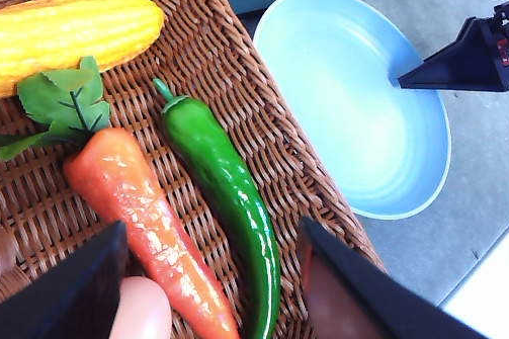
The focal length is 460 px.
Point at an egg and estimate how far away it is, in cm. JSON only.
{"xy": [141, 330], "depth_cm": 20.8}
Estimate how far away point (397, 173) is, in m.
0.39
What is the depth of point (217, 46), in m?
0.29
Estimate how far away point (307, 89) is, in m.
0.39
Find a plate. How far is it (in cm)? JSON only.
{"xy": [334, 54], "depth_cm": 41.8}
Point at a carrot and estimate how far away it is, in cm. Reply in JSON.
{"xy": [111, 173], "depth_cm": 22.9}
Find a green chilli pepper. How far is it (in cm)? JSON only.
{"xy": [199, 140], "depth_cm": 27.3}
